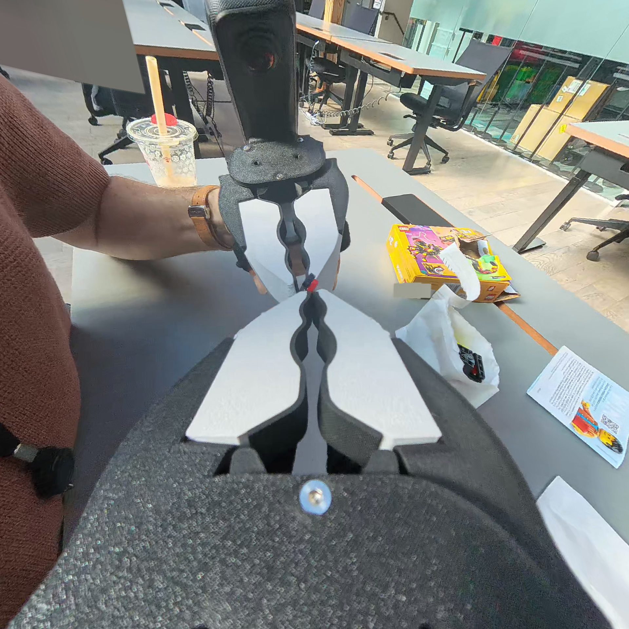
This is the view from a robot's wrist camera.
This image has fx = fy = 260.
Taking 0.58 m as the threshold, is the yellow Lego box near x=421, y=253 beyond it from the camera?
No
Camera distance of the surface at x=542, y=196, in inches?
101.8 in
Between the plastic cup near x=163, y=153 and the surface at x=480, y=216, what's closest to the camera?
The plastic cup near x=163, y=153
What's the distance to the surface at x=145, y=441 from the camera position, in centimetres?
6.2 cm
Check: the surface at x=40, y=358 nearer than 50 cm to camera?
Yes
